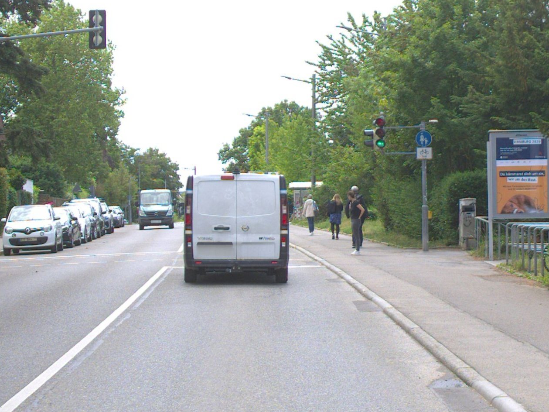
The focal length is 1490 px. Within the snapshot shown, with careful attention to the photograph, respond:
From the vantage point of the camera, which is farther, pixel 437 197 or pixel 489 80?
pixel 437 197

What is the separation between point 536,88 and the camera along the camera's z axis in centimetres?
3484

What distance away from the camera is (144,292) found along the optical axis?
2309 centimetres

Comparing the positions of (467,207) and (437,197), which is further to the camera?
(437,197)

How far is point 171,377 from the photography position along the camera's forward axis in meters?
12.6

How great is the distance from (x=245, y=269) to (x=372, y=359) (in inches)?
441

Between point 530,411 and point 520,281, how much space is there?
1530 cm

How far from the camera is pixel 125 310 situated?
1940 centimetres

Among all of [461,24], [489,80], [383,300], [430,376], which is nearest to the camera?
[430,376]

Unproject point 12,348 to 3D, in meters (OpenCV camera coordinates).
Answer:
(-2.62, 1.41, 14.94)

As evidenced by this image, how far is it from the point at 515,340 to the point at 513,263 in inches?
612

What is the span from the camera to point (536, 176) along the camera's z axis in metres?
33.8

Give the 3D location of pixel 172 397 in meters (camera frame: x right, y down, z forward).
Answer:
(-0.77, 1.43, 11.25)

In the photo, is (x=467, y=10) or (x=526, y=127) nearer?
(x=526, y=127)

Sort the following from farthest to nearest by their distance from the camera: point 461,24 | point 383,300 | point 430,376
point 461,24, point 383,300, point 430,376

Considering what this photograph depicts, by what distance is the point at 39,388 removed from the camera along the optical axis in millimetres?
11869

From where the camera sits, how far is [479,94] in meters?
36.9

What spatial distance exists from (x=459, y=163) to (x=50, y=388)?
113ft

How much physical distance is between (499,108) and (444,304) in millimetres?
16609

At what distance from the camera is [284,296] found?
22422 millimetres

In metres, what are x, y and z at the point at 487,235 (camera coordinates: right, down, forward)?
(5.77, 0.80, 40.43)

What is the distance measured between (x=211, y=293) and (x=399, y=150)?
2505 cm

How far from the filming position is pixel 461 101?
44.0 meters
